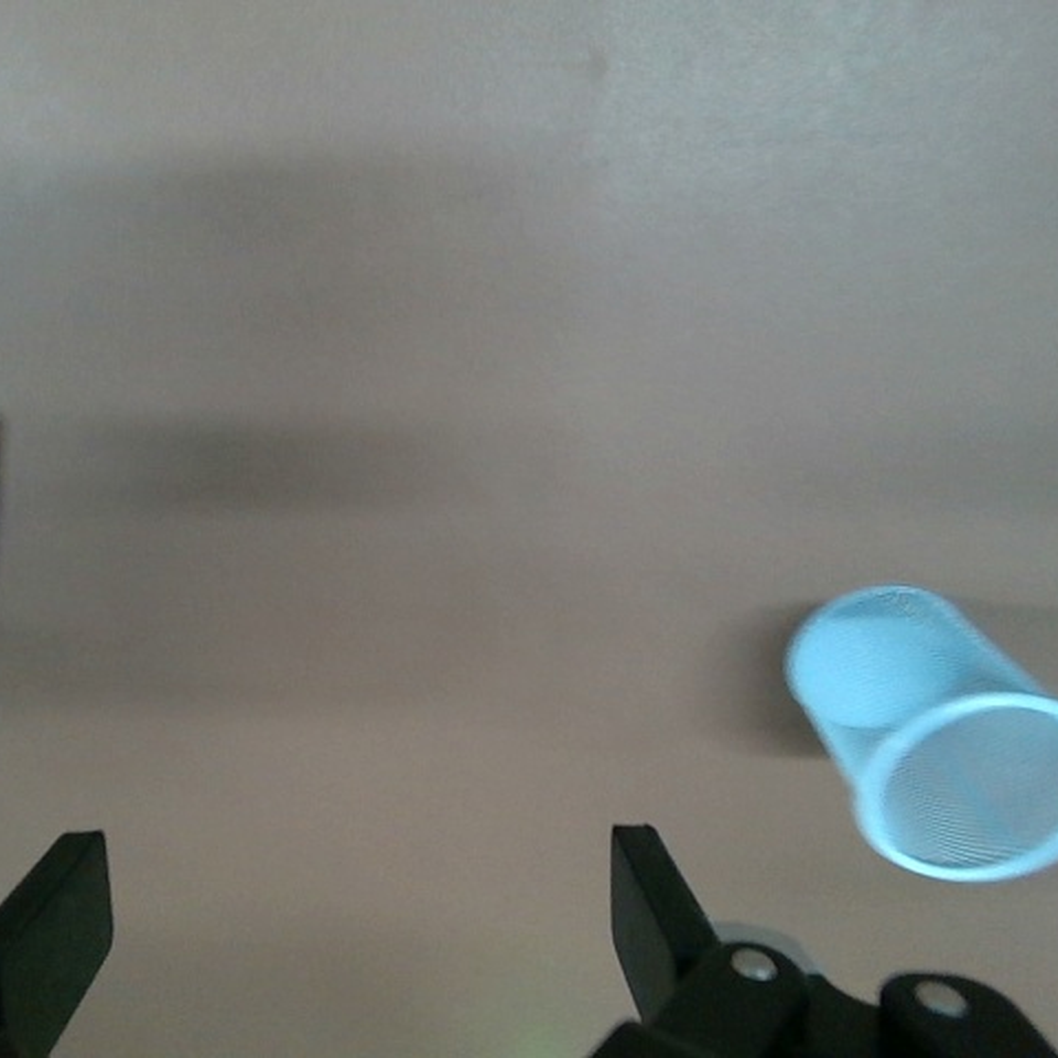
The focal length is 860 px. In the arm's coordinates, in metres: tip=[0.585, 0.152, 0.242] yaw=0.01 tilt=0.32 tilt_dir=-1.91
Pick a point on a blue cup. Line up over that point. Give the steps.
Blue cup: at (977, 776)
Where the gripper would land: (447, 446)
Gap right in the picture ~ 0.240 m
Gap up in the picture ~ -0.134 m
Picture right, in the arm's axes = (cos(yaw), sin(yaw)) = (cos(0.01), sin(0.01)) = (1.000, 0.010)
Picture up, in the arm's axes = (-sin(yaw), cos(yaw)) = (-0.010, 1.000)
Move = gap right * picture right + gap up * picture up = 0.240 * (1.000, 0.010) + (-0.134) * (-0.010, 1.000) = (0.241, -0.132) m
Target = tip + move = (0.585, 0.152) + (0.241, -0.132) = (0.826, 0.020) m
Length of the move = sqrt(0.241**2 + (-0.132)**2) = 0.275 m
Lined up to begin with (within 0.02 m)? 0.275 >= 0.02, so no
